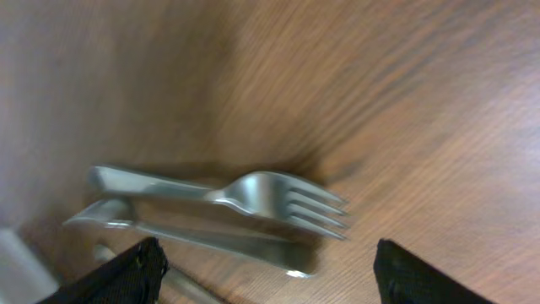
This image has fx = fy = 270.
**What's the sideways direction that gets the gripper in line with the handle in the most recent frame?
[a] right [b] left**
[b] left

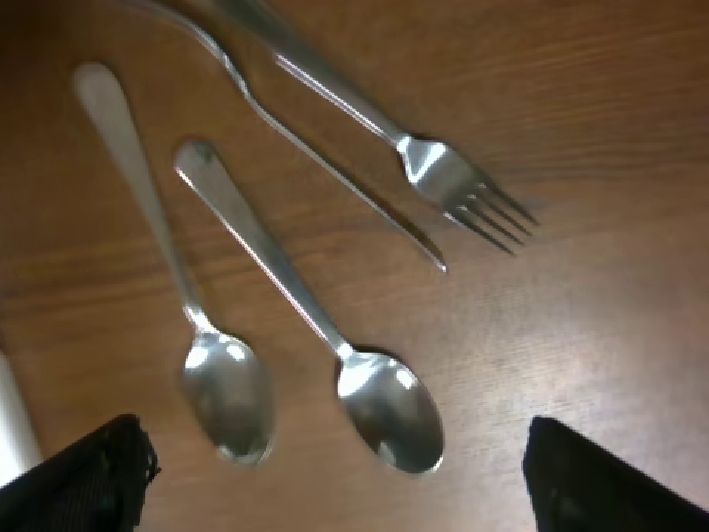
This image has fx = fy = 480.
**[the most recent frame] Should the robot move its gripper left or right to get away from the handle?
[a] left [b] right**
[b] right

